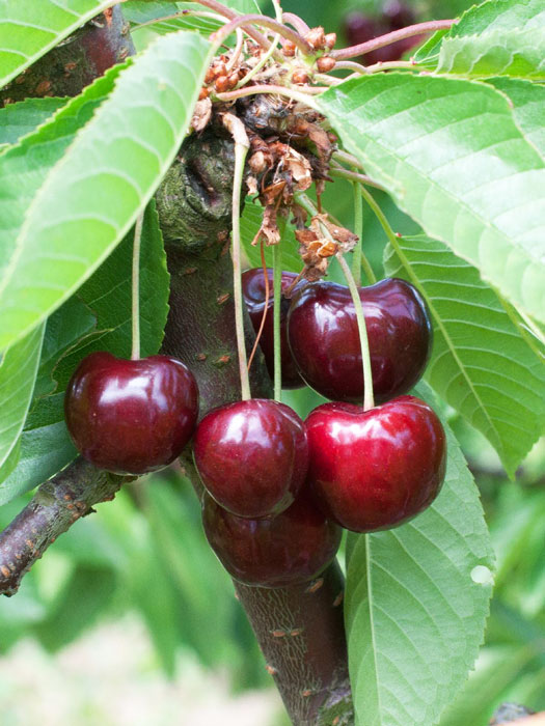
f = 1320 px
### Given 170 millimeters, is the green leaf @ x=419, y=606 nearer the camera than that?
No.

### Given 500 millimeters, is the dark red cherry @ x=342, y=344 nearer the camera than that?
Yes.

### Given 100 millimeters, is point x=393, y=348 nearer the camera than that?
No.

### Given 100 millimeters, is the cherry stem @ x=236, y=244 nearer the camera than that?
No.

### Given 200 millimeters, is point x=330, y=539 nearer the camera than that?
No.

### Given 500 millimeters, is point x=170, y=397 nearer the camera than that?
Yes.

